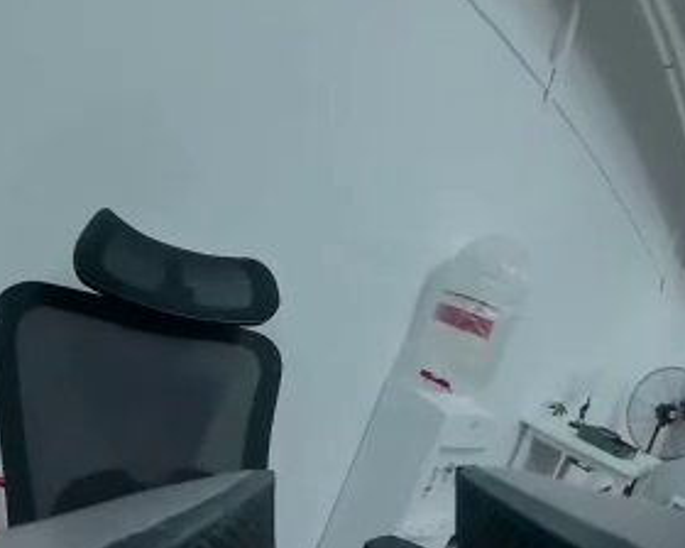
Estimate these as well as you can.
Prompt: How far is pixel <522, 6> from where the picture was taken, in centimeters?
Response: 124.2 cm.

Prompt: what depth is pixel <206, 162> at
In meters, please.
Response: 0.795 m from the camera.

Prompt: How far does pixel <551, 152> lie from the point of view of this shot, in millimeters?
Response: It's 1471 mm away.

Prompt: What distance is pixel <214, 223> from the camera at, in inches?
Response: Maybe 32.6 in.

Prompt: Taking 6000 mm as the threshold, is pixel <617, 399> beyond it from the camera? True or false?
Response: false

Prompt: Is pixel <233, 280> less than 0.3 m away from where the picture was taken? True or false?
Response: false

